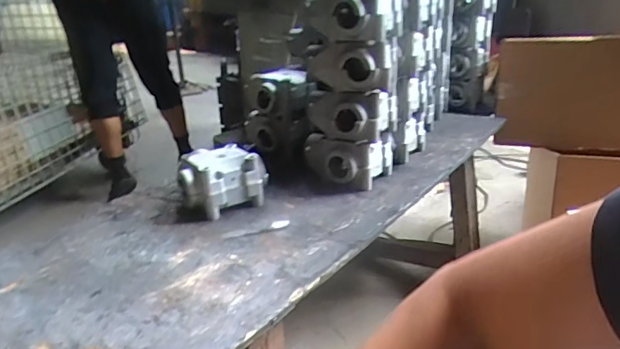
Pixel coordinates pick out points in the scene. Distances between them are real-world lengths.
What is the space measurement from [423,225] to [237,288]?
1271 millimetres

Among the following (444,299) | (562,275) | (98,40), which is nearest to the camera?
(562,275)

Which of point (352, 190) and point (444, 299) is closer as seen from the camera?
point (444, 299)

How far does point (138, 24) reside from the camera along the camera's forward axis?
1.571m

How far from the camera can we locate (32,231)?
158.5cm

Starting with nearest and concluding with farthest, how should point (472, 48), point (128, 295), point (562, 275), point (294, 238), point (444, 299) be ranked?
point (562, 275)
point (444, 299)
point (128, 295)
point (294, 238)
point (472, 48)

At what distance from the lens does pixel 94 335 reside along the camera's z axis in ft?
1.678

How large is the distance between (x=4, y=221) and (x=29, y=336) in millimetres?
1168

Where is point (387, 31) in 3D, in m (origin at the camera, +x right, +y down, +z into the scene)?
(0.128, -0.237, 0.799)

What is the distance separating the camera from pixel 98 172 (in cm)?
204.2

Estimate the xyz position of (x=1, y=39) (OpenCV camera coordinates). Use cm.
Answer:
(-135.9, -59.8, 212.8)

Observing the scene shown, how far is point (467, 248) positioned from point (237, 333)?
3.187 feet

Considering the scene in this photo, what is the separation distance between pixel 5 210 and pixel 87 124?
44.7 centimetres

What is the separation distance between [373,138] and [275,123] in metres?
0.262

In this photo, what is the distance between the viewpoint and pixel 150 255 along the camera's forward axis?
0.663 m

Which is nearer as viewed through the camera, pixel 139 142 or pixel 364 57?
pixel 364 57

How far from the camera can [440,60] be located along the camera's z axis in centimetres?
120.7

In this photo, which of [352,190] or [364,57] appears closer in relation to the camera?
[364,57]

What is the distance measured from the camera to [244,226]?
0.736 meters

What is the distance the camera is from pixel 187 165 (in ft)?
2.571

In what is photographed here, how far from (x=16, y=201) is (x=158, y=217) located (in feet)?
3.262

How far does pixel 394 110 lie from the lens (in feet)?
2.952

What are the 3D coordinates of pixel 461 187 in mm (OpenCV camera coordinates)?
(402, 35, 1283)
